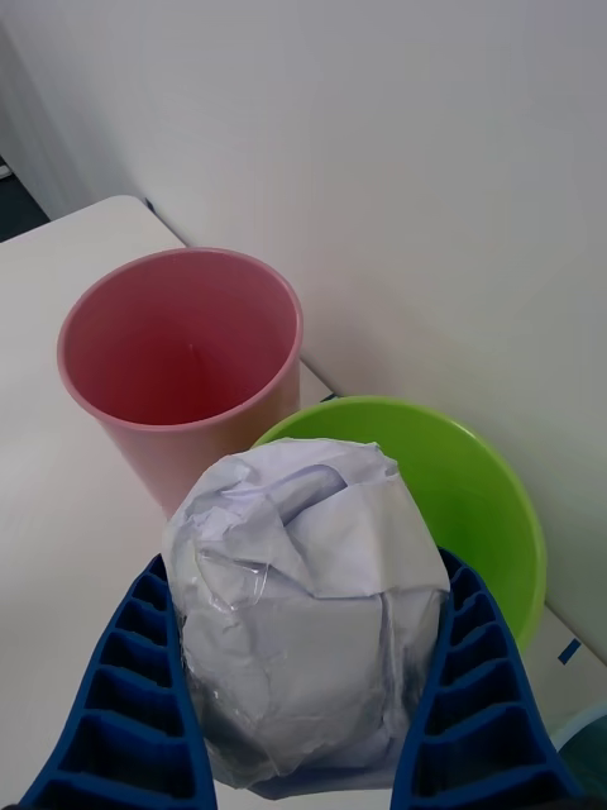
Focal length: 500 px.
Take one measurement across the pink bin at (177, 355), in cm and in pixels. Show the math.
Physical span ~ 15.9 cm
Opposite edges: (101, 424), (283, 279)
Apparent span = sqrt((283 - 101)**2 + (424 - 279)**2) = 233 px
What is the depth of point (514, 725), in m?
0.084
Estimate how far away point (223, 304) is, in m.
0.414
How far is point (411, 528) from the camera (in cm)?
11.2
